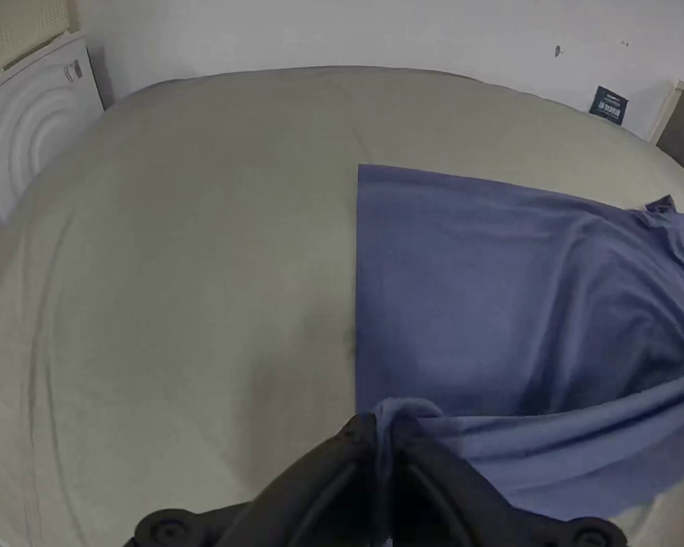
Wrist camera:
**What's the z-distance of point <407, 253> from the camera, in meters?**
0.240

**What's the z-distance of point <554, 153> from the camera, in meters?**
0.401

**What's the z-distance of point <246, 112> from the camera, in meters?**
0.474

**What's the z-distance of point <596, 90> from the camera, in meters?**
0.654

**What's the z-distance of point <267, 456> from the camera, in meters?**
0.150

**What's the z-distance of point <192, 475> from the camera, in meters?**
0.141

